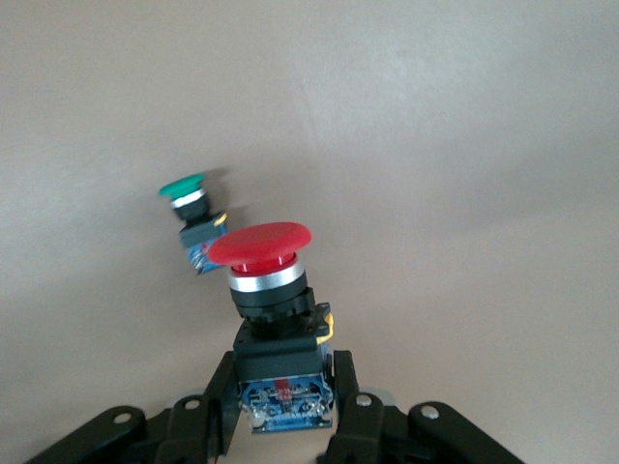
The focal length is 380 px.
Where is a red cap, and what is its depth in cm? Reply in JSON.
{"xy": [258, 250], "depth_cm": 13.5}
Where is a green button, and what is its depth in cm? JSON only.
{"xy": [186, 186], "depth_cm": 29.7}
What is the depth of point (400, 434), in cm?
10.6
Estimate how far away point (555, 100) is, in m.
0.30
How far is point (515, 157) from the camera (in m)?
0.32
